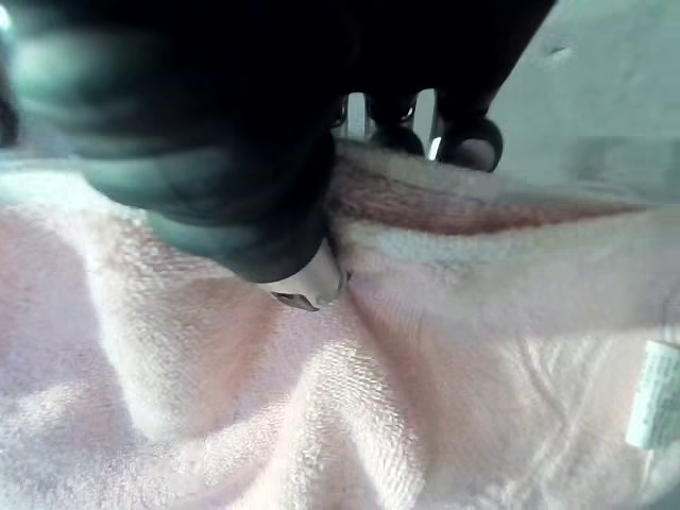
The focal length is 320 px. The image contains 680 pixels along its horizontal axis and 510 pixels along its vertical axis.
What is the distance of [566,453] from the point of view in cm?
16.5

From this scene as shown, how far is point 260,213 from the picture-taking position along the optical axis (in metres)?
0.061

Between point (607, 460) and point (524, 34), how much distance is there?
20.7cm

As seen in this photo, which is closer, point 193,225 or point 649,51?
point 193,225

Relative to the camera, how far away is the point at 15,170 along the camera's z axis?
12.9 centimetres

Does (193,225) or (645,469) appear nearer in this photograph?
(193,225)

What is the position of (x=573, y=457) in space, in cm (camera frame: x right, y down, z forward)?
(12.5, 9.8, 16.5)

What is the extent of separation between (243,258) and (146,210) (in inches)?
1.18

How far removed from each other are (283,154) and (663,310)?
0.221 m

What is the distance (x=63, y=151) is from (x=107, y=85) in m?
0.137

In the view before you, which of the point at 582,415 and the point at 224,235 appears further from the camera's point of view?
the point at 582,415

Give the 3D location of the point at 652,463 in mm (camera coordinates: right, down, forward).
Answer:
(144, 88, 140)

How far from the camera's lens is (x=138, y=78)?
0.035m

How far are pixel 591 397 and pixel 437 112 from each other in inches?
6.61

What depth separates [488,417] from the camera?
0.472 ft

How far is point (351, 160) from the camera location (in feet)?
0.405

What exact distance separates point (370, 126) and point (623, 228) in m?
0.140

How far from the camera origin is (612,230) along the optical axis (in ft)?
0.531

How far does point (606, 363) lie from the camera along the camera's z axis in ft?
0.562

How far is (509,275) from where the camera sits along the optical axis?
16.0cm

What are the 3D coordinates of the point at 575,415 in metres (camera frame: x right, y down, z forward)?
(0.128, 0.078, 0.167)

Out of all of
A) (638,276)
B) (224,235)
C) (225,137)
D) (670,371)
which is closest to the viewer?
(225,137)

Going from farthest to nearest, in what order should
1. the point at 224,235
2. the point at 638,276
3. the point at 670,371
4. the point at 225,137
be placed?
the point at 638,276 > the point at 670,371 > the point at 224,235 > the point at 225,137
